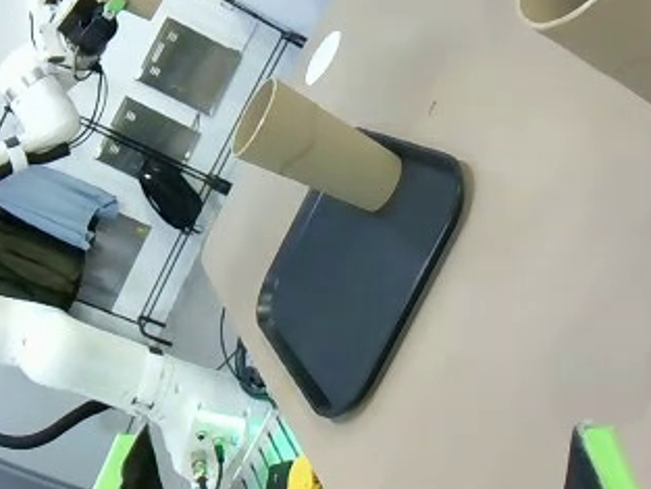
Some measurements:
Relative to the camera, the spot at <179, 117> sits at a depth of 4499 mm.
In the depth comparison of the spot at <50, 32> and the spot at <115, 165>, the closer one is the spot at <50, 32>.
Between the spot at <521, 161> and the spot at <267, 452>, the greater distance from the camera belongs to the spot at <267, 452>.
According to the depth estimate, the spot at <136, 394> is 1120 mm from the camera.
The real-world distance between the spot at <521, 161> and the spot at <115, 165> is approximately 4128 mm.
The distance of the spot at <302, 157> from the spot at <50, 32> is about 661 mm.
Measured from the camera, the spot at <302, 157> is 708 mm away.
